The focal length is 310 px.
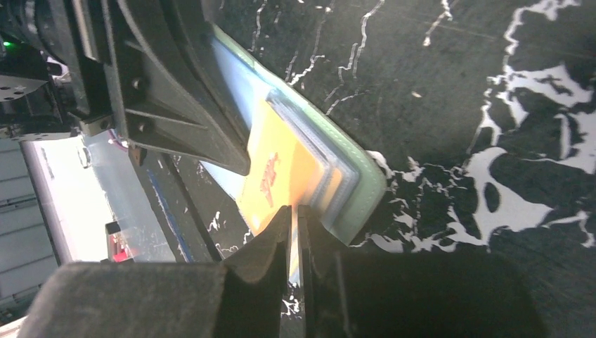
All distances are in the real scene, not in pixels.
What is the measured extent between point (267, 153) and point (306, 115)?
3.2 cm

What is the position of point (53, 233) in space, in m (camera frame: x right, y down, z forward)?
(-1.580, 0.393, 1.939)

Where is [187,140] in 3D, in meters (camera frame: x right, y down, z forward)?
(-0.071, -0.020, 0.193)

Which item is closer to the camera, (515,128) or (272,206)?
(515,128)

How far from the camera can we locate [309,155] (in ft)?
0.463

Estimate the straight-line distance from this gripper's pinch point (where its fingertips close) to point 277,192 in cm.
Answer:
1.9

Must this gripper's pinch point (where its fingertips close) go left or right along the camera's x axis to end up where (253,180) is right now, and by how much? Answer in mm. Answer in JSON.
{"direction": "left", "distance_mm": 20}

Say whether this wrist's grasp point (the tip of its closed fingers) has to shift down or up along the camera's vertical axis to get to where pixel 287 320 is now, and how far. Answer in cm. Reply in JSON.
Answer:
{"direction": "down", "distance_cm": 9.2}

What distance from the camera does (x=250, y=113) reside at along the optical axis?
177 millimetres

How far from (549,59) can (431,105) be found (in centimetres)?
3.4

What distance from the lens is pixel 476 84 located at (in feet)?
0.310

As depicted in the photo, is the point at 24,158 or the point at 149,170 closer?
the point at 149,170

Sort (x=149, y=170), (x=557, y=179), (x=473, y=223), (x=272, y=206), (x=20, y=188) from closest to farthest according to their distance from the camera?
(x=557, y=179) → (x=473, y=223) → (x=272, y=206) → (x=149, y=170) → (x=20, y=188)

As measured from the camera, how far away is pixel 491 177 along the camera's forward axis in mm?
98

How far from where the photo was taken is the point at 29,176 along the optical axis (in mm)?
2058

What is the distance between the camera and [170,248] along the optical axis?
1.401 ft

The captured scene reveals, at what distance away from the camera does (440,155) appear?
0.358 ft

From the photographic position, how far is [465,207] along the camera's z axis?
0.351ft

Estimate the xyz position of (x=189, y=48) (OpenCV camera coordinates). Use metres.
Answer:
(-0.061, -0.069, 0.170)

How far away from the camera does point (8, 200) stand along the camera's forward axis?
1.938 metres

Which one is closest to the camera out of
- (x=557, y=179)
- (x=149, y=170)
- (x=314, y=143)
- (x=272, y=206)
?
(x=557, y=179)

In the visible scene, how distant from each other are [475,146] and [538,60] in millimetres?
29

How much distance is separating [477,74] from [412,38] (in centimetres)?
2.6

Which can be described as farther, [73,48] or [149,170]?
[149,170]

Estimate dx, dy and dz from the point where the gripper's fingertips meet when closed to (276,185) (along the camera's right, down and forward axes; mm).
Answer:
(-4, -10, 18)

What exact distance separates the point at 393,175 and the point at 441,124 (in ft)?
0.096
